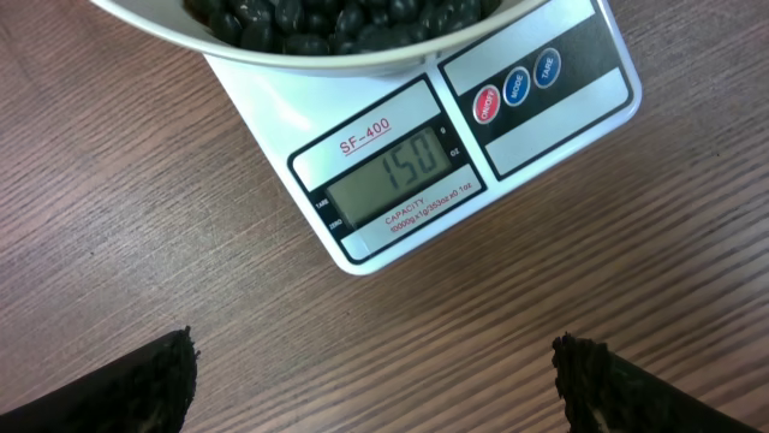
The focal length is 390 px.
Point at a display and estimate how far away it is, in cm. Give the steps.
Position in the image: (380, 184)
Opposite edges: (337, 209), (441, 147)
Size in pixels = √((441 − 337)² + (209 − 147)²) = 121 px
Actual size ≈ 5.1 cm
Distance = focal length × actual size ÷ size in pixels = 390 × 5.1 ÷ 121 = 16.4 cm
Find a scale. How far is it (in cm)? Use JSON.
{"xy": [399, 149], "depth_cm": 16.3}
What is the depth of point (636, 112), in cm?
18.1
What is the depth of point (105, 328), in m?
0.191
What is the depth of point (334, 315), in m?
0.191
